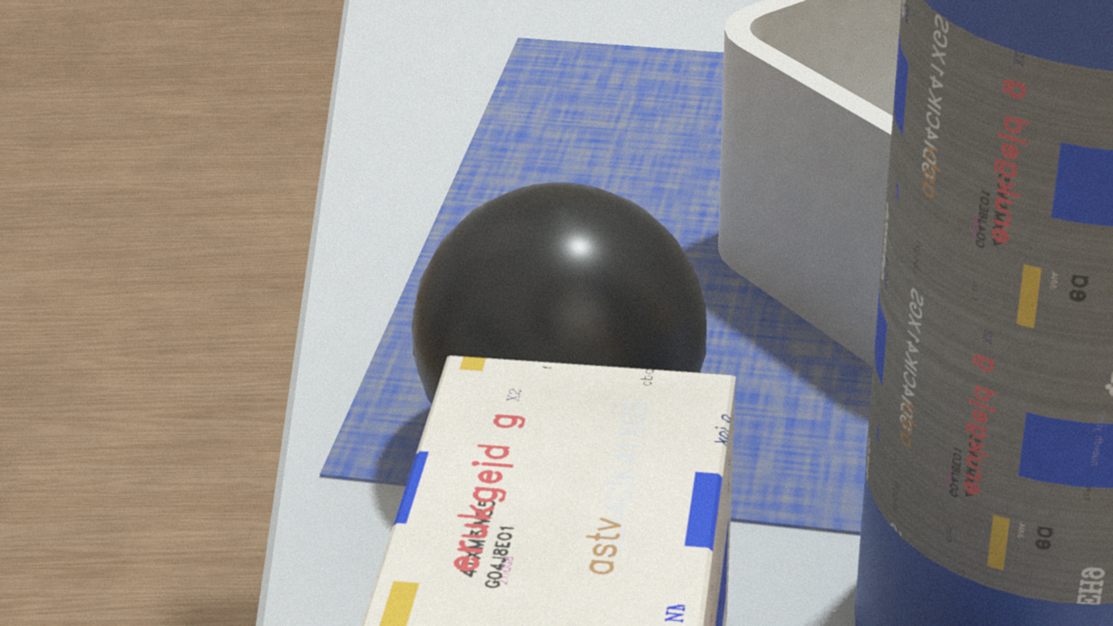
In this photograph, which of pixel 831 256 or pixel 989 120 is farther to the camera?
pixel 831 256

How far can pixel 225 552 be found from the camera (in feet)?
4.913

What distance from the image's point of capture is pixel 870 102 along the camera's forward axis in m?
0.593

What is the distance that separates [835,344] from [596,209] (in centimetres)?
9.8

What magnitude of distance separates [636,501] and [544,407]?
0.110 ft

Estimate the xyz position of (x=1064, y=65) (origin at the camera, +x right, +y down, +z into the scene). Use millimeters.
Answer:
(81, -39, 347)

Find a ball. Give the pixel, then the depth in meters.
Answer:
[560, 287], 0.462 meters

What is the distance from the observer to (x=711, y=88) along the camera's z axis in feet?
2.163

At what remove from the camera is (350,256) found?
0.586 m

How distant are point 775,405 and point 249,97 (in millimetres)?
1574

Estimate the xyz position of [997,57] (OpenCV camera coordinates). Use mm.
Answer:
(71, -41, 354)

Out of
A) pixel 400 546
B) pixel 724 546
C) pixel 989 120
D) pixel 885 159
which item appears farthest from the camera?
pixel 885 159

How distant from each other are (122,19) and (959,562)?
187.9 cm

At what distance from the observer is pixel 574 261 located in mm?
464

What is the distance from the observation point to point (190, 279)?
1786 millimetres

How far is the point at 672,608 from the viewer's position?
372 millimetres

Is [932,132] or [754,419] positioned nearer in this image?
[932,132]

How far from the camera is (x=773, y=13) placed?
1.823 ft
